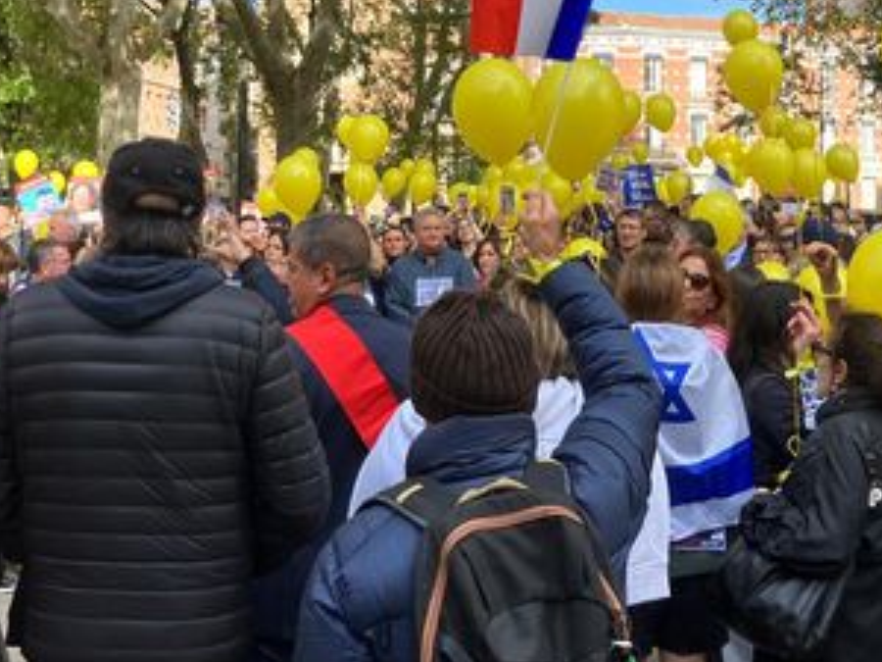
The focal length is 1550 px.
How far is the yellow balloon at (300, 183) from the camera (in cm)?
912.5
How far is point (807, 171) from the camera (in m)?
8.98
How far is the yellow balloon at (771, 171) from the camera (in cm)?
894.5
